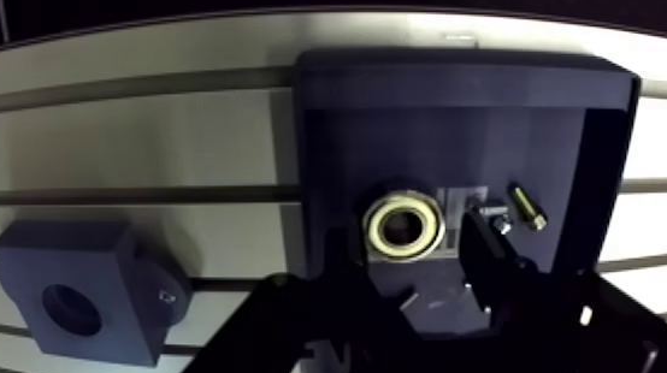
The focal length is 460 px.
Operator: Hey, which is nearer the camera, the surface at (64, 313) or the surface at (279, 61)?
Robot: The surface at (279, 61).
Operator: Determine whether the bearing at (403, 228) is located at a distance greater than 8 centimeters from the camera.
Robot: Yes.
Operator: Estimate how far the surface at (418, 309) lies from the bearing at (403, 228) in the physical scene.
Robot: 5.4 centimeters.
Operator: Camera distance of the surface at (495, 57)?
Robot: 14.9 centimeters.
